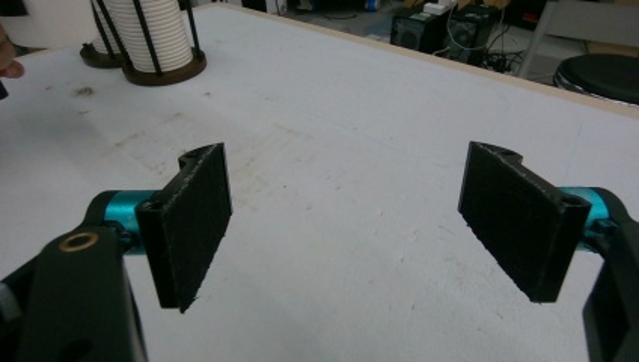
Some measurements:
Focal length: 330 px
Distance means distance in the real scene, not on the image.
Distance (the spot at [496, 222], the spot at [564, 260]): 2.1cm.
distance from camera to the spot at [109, 139]: 32.8cm.
depth to the spot at [492, 77]: 41.5cm.
camera depth of the spot at [496, 222]: 9.3cm.
d(the spot at [109, 139], the spot at [492, 77]): 45.0cm.
